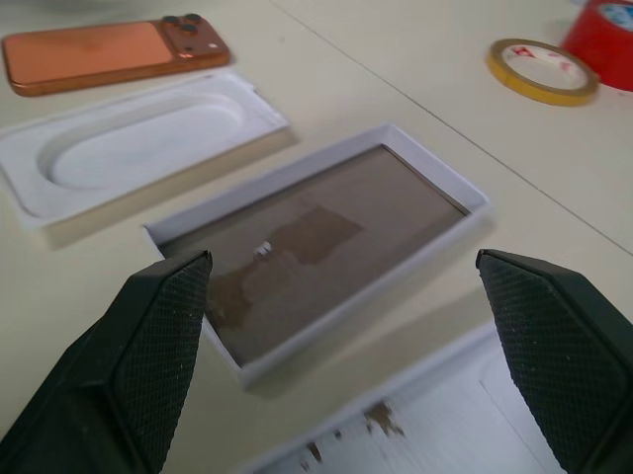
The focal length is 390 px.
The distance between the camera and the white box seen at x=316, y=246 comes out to 23 centimetres.
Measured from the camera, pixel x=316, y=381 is 18 centimetres away.
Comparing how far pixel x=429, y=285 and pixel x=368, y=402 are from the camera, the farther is pixel x=429, y=285.
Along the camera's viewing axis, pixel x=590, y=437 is 6 centimetres out.
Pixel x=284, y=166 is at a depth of 24 centimetres.
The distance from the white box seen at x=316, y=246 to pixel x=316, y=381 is 8 centimetres.
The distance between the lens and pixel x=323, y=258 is 22 centimetres.
